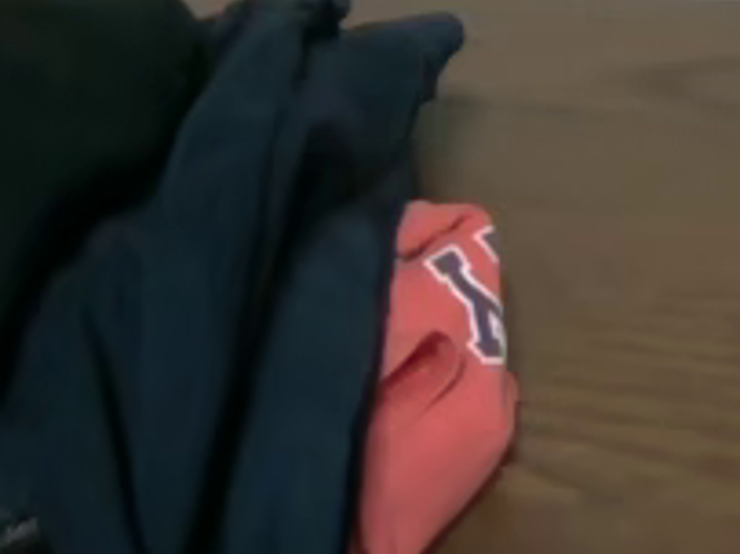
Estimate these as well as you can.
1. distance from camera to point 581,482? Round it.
Approx. 0.33m
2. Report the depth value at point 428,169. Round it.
Approx. 0.47m
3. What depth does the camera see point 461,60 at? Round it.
Approx. 0.55m
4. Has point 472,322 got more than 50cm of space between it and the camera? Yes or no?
No
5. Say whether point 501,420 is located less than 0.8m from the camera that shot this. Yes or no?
Yes
